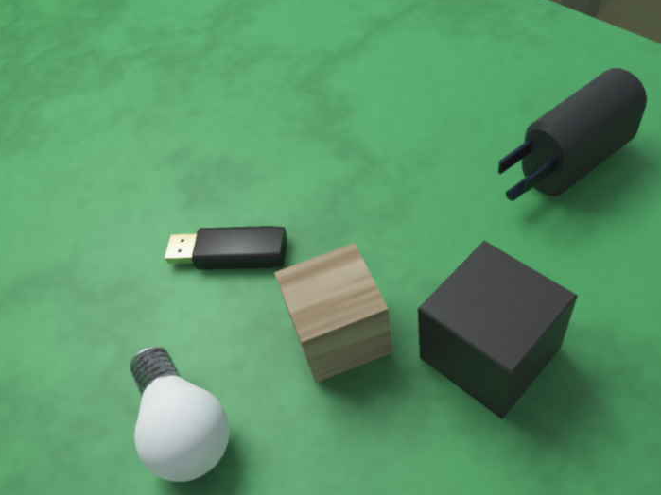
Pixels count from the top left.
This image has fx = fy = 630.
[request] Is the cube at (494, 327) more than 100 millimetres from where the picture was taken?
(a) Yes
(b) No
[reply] a
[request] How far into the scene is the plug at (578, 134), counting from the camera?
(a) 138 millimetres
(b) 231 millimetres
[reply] b
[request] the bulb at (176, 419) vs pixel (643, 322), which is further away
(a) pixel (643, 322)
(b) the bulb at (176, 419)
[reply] a
